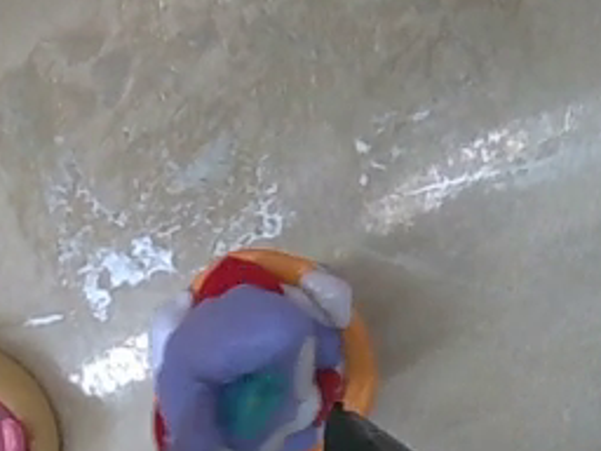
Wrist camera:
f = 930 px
What's the distance from my viewpoint to the spot at pixel (137, 409) (inches)?
Answer:
9.9 inches
What's the distance from my viewpoint to the spot at pixel (92, 341) (inches)?
Answer:
10.1 inches
What's the distance from my viewpoint to the spot at pixel (10, 128) (inches)?
Answer:
10.5 inches
What's the distance from my viewpoint to the spot at pixel (379, 407) (inches)?
Answer:
9.2 inches
What's the distance from my viewpoint to the spot at pixel (36, 238) (inches)?
Answer:
10.3 inches
